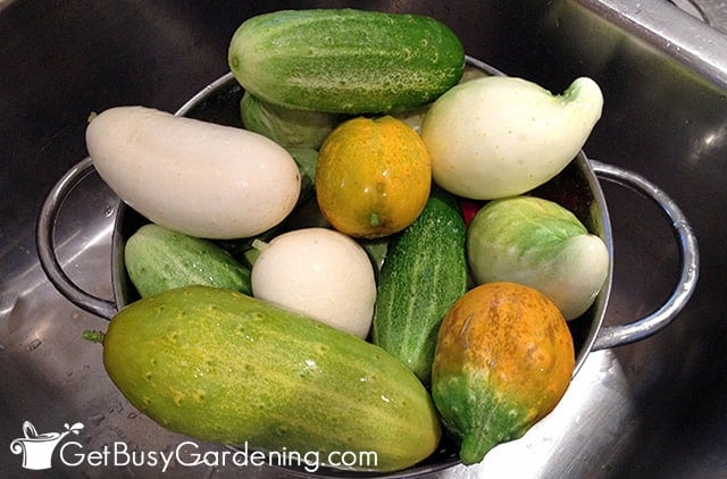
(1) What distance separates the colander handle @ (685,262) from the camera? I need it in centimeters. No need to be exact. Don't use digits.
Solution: Fifty-seven centimetres
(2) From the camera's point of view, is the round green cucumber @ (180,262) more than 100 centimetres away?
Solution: No
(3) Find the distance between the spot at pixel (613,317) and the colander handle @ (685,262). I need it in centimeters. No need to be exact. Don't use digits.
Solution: Sixteen centimetres
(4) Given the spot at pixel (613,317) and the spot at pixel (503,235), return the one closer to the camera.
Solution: The spot at pixel (503,235)
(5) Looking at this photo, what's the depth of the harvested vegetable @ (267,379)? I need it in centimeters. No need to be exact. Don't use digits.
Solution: Forty-nine centimetres
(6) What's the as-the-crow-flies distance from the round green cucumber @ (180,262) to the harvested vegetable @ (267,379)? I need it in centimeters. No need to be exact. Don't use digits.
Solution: Ten centimetres
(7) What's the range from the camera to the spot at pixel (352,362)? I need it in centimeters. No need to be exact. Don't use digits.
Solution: Fifty-one centimetres
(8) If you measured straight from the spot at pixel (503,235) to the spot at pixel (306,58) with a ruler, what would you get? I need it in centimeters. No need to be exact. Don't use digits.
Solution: Fourteen centimetres
